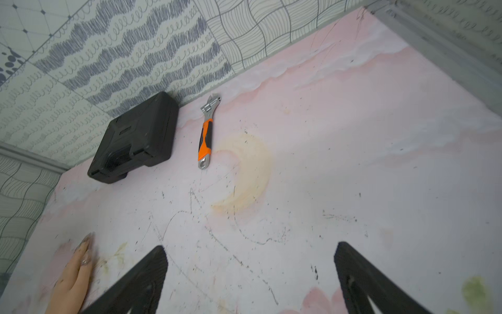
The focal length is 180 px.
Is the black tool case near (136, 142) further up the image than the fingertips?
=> yes
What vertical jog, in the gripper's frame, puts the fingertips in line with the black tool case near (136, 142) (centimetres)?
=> down: 7.4
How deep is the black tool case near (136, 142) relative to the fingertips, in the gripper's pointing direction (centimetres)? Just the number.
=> 31.7
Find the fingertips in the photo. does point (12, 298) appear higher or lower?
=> lower
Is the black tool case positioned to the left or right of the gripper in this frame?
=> left
